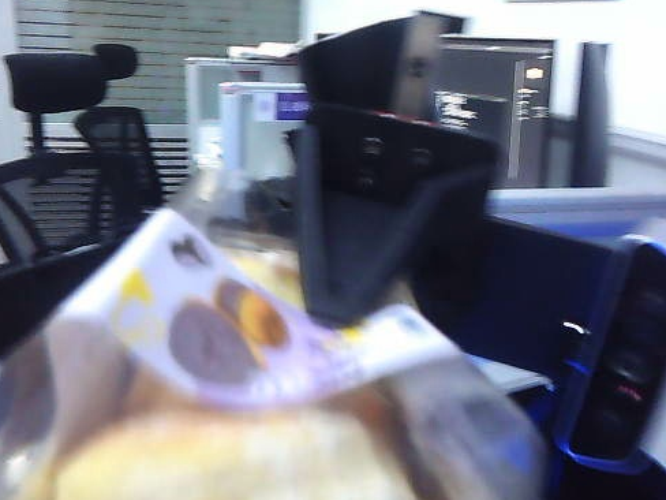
In this photo, of point (236,93) and point (184,66), the one closer to the camera is point (236,93).
The camera is separated from point (498,130) by 4.1 ft.
Comparing how far point (250,156) and point (487,97) are from the camera, the farther is point (250,156).
